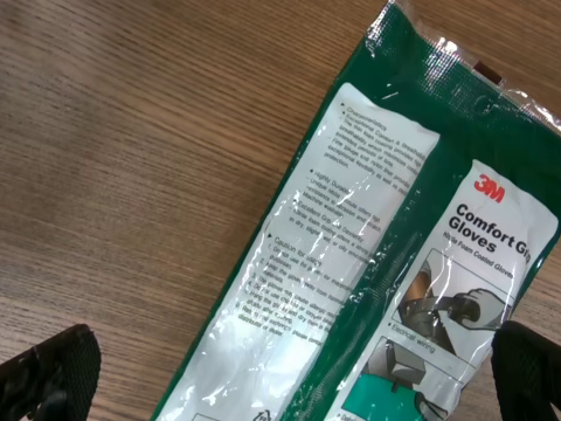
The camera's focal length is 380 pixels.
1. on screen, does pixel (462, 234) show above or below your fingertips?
In the image, pixel (462, 234) is above the fingertips.
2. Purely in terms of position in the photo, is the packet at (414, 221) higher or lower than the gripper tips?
In the photo, the packet at (414, 221) appears higher than the gripper tips.
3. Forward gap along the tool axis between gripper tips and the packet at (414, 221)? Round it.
8 centimeters ahead.
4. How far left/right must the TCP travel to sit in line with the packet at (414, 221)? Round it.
That's 5 centimeters right.
